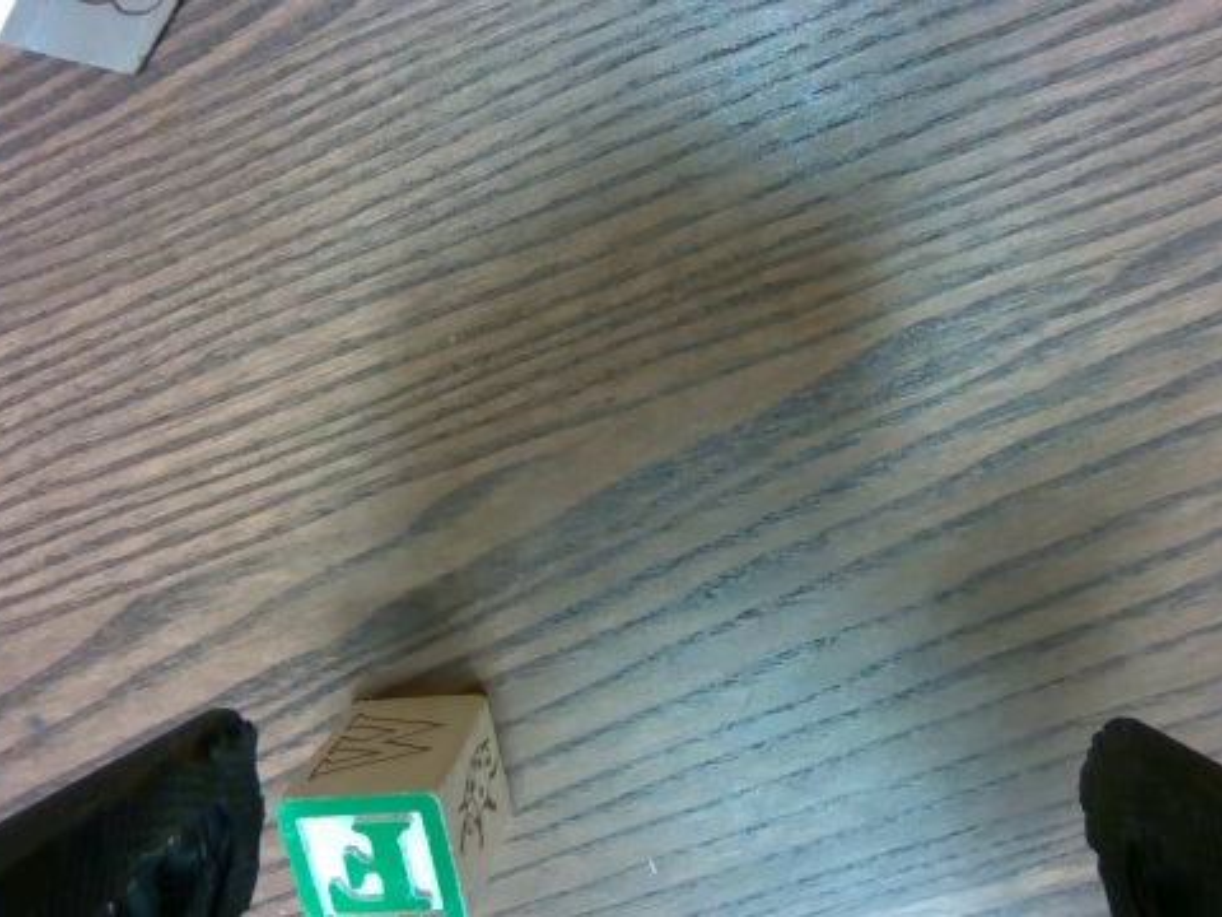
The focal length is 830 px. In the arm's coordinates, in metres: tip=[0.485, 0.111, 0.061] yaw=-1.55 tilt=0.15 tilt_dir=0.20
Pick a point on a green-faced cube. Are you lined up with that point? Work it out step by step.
Green-faced cube: at (395, 811)
Where the gripper would land: (701, 545)
Error right in the picture ≈ -0.051 m
Error up in the picture ≈ -0.038 m
Picture right, in the arm's axes = (cos(yaw), sin(yaw)) = (cos(-1.55), sin(-1.55)) = (0.021, -1.000)
Picture up, in the arm's axes = (-sin(yaw), cos(yaw)) = (1.000, 0.021)
Move = error right × picture right + error up × picture up = -0.051 × (0.021, -1.000) + (-0.038) × (1.000, 0.021) = (-0.039, 0.050) m
Goal = tip + move = (0.485, 0.111) + (-0.039, 0.050) = (0.446, 0.161) m
Length of the move = √((-0.039)² + 0.050²) = 0.063 m
Lined up (within 0.02 m)? 0.063 ≥ 0.02, so no
